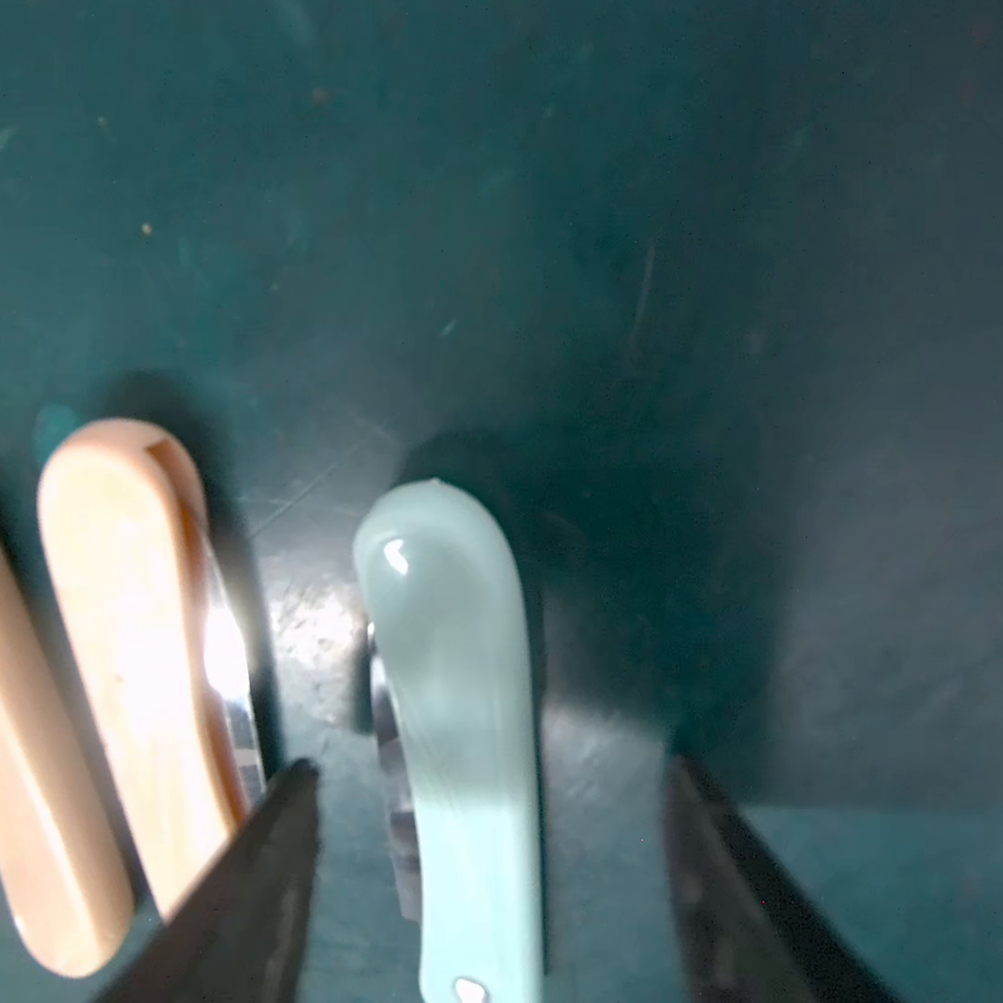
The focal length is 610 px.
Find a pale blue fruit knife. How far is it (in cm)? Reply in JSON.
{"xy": [441, 631], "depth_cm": 8.3}
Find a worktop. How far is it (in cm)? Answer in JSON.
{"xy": [910, 294], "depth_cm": 7.0}
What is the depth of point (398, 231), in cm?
7.8
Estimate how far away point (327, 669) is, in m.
0.100
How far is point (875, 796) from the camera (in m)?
0.090
